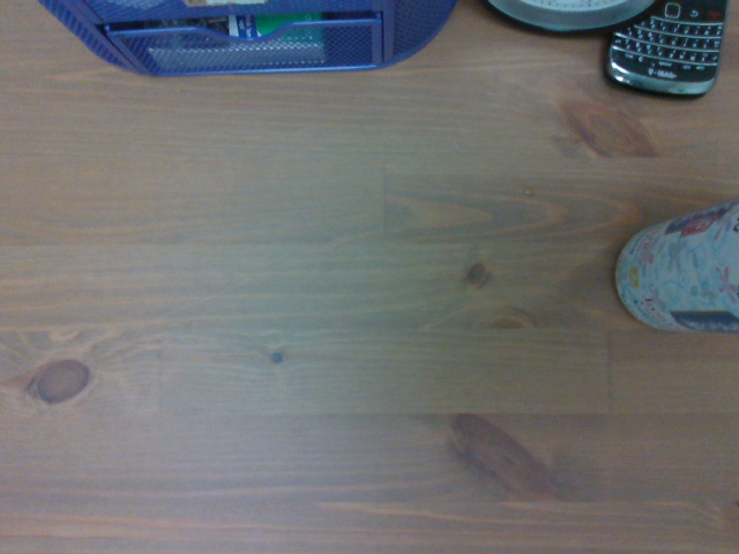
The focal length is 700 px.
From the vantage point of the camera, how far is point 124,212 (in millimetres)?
379

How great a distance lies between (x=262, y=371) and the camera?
376mm

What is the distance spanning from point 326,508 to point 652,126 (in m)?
0.27

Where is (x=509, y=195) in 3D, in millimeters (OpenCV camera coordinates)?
(75, -40, 378)

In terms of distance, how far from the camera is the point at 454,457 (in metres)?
0.37

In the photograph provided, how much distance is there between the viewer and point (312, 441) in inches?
14.74

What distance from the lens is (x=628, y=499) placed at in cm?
37.2

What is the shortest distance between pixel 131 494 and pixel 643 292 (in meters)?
0.28

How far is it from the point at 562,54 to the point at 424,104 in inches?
3.10

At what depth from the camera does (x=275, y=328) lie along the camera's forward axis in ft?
1.24

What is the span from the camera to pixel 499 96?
379mm

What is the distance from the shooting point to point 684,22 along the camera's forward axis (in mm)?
369

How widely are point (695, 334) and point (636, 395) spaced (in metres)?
0.04

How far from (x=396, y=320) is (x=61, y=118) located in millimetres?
211

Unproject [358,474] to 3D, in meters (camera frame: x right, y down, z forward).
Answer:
(-0.007, 0.109, 0.374)

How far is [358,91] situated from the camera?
38.0 centimetres

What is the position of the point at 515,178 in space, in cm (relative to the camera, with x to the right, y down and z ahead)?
(7.8, -5.0, 37.8)

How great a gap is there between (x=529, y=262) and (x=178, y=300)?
0.19m
